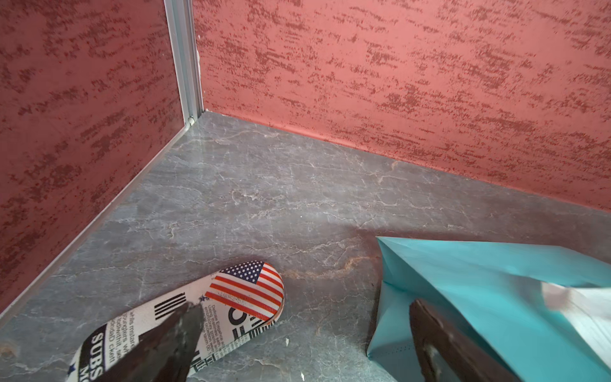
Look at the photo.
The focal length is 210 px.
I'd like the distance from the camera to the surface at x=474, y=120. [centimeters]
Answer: Approx. 44.4 cm.
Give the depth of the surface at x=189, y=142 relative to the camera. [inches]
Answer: Approx. 14.9 in.
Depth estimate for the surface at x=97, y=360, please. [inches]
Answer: Approx. 5.9 in.
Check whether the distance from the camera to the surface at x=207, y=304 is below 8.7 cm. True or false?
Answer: False.
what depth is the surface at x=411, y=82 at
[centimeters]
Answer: Approx. 41.3 cm.
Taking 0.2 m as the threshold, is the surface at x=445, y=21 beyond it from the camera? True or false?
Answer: True.
